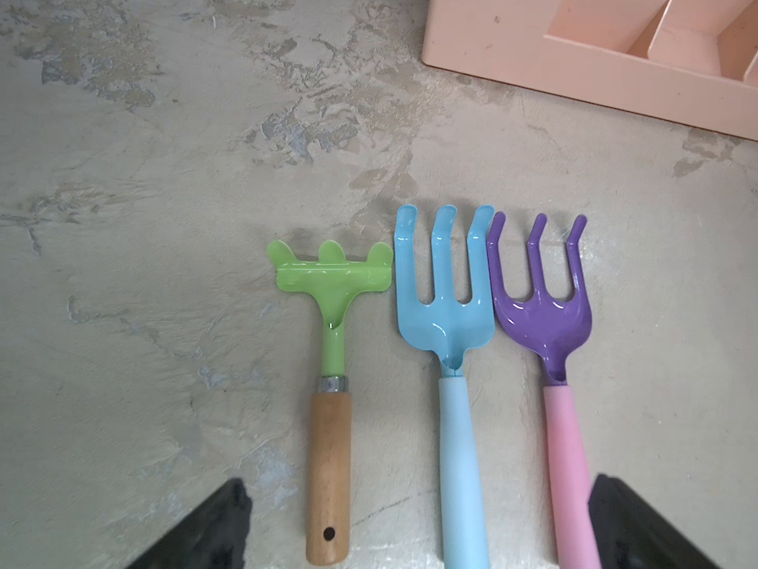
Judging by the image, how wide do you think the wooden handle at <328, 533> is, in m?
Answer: ~0.021 m
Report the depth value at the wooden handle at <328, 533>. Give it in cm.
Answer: ~17.5 cm
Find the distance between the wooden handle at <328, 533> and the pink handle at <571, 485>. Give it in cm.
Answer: ~13.7 cm
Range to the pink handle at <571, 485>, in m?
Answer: ~0.203 m
